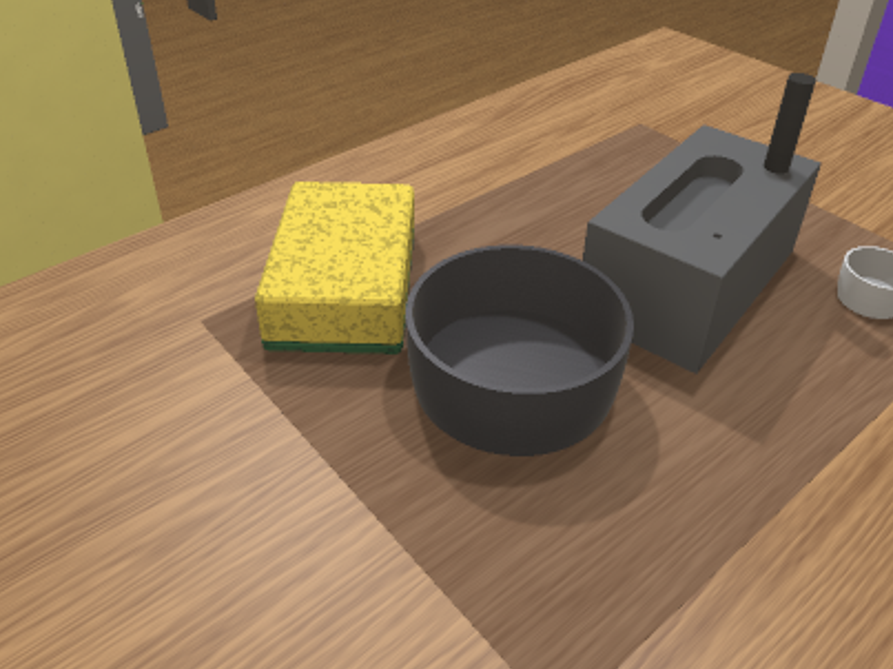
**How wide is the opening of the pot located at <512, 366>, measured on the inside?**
0.100 metres

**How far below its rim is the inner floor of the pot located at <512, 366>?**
0.040 metres

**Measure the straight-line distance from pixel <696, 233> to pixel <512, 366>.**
0.113 metres

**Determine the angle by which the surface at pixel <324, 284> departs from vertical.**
90 degrees

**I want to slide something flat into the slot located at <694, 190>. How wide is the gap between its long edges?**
0.026 metres

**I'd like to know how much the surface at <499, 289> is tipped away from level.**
85 degrees

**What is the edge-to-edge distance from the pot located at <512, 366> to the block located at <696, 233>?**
0.008 metres

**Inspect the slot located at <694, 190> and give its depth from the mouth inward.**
0.014 metres

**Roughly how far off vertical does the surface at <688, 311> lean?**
0 degrees

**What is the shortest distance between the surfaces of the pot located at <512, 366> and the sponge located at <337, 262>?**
0.006 metres

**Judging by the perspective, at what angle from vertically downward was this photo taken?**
48 degrees

